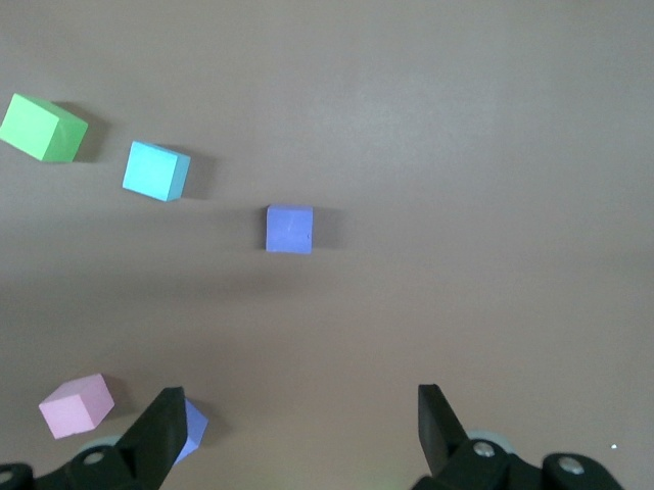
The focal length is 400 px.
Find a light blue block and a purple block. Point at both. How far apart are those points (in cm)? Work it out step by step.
Light blue block: at (155, 174), depth ≈ 50.4 cm
Purple block: at (289, 224), depth ≈ 52.3 cm
Difference in the image plane ≈ 18.1 cm
Depth difference = 52.3 - 50.4 = 1.9 cm
Distance = sqrt(difference in the image plane^2 + depth difference^2) = sqrt(18.1^2 + 1.9^2) = 18.2 cm
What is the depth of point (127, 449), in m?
0.112
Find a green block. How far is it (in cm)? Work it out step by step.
Position in the image: (37, 127)
Opposite edges: (29, 154), (54, 104)
Span in the image = sqrt((54 - 29)^2 + (154 - 104)^2) = 56 px
Actual span ≈ 7.5 cm
Depth = focal length * actual span / span in the image = 400 * 7.5 / 56 = 53.6 cm
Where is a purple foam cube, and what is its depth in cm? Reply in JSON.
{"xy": [196, 421], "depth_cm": 61.8}
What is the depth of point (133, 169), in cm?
50.2
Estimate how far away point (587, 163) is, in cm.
57.1
